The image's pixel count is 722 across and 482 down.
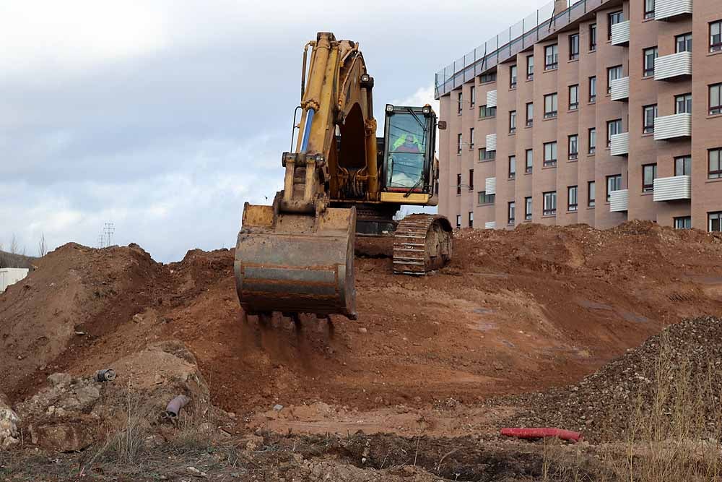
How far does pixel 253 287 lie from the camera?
12.1 m

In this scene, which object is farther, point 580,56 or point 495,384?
point 580,56

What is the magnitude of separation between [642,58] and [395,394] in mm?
38365

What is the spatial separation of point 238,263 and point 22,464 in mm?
4721

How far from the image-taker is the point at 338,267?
1186 cm

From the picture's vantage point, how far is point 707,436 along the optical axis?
8.91m

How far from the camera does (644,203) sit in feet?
155

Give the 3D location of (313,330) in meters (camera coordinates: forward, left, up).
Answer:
(15.39, 0.74, -1.41)

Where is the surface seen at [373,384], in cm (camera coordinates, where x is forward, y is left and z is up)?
(1407, -18, -207)

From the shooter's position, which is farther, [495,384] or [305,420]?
[495,384]

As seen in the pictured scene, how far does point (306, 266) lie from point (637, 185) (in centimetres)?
3861

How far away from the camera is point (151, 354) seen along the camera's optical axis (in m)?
11.9

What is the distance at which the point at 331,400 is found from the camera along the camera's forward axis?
12.8 metres

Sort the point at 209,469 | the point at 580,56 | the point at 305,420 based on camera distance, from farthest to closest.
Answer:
the point at 580,56 > the point at 305,420 > the point at 209,469

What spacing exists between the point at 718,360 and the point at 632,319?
442 inches

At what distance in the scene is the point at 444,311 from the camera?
18594 mm

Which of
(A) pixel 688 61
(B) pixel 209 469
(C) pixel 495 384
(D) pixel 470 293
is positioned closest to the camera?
(B) pixel 209 469

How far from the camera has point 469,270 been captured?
22.8m

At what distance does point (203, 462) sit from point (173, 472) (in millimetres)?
479

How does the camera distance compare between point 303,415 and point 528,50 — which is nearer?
point 303,415

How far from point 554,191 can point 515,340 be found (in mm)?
39505

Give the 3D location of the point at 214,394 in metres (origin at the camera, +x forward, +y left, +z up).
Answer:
(12.45, 1.86, -1.95)

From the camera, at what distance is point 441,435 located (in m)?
10.5
